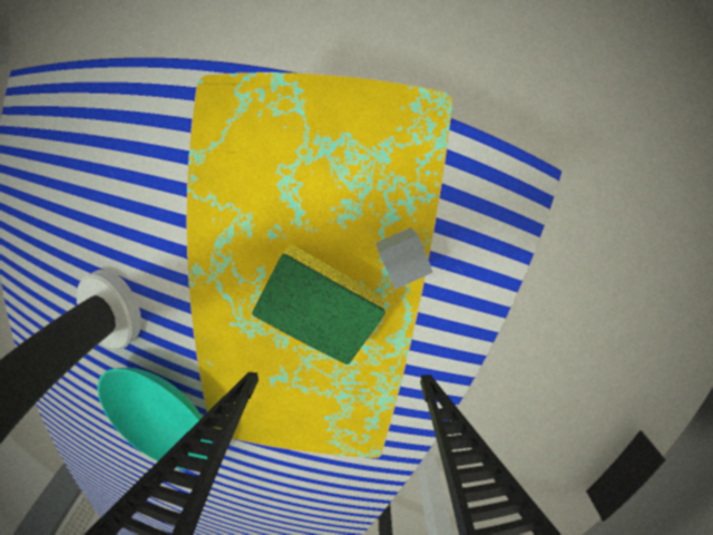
Prompt: The sponge at pixel <319, 305> or the bowl at pixel <146, 410>: which one is nearer the camera?
Response: the sponge

Prompt: Which of these is closer to the viewer: point <556, 441> or the block at pixel <403, 258>?
Response: the block at pixel <403, 258>

Prompt: What distance separates point <139, 45> from the sponge at pixel <319, 305>? Measure in centimetres.
Response: 157.3 cm

